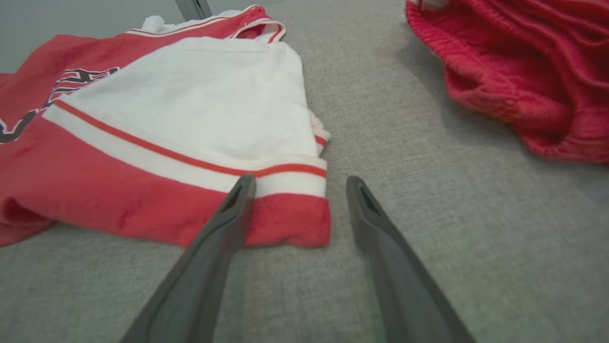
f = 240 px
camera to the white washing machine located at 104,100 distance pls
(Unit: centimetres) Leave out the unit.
Not visible.
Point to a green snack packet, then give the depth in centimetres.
Not in frame.
